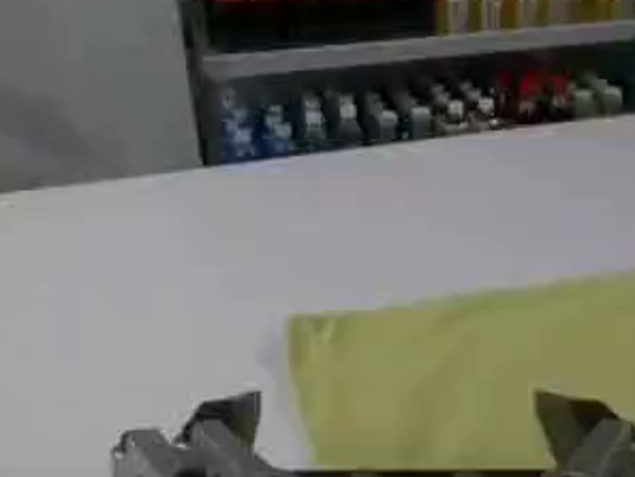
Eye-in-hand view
Give me the range from the camera to the spot at (338, 13).
A) 195.2 cm B) 63.4 cm C) 134.2 cm D) 92.3 cm
Answer: C)
Next, the distance between the spot at (225, 326) and the spot at (206, 93).
A) 54.1 cm B) 87.9 cm
Answer: B)
Estimate depth: the spot at (206, 93).
A) 706.1 cm B) 394.8 cm C) 123.4 cm D) 220.7 cm
Answer: C)
